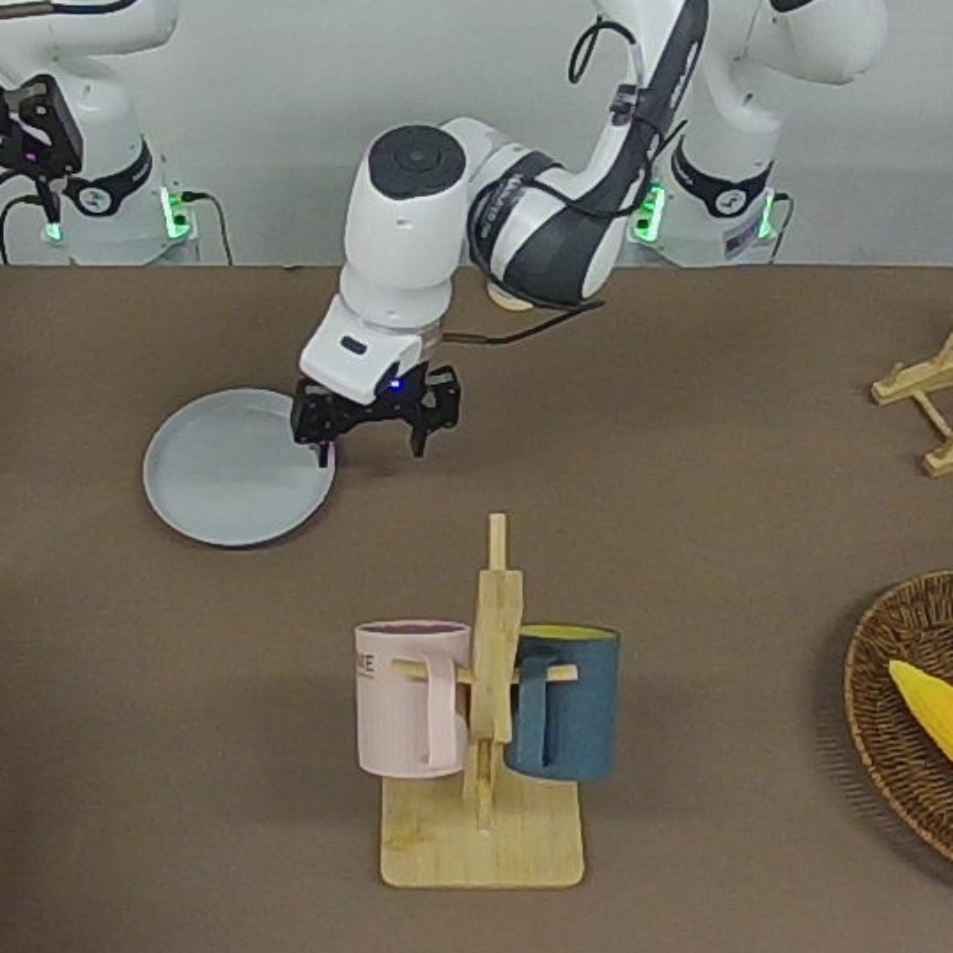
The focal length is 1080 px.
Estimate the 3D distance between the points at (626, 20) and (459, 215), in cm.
19.3
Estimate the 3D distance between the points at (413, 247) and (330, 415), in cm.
24.3
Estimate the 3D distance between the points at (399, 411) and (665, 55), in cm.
36.3
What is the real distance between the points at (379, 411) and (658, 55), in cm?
37.3
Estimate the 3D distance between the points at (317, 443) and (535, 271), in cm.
28.1
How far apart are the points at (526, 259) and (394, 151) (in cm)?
12.7
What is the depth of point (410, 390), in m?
0.919
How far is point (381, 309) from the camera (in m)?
0.826
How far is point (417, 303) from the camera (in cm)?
82.4
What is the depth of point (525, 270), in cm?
81.3
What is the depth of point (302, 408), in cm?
94.5
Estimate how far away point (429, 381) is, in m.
0.966
